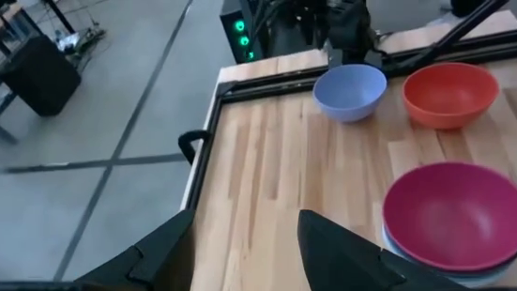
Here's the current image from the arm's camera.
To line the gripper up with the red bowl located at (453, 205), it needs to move 31.3 cm to the right.
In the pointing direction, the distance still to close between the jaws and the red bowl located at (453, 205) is 29.0 cm.
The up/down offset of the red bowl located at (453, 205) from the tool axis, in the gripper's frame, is 13.5 cm down.
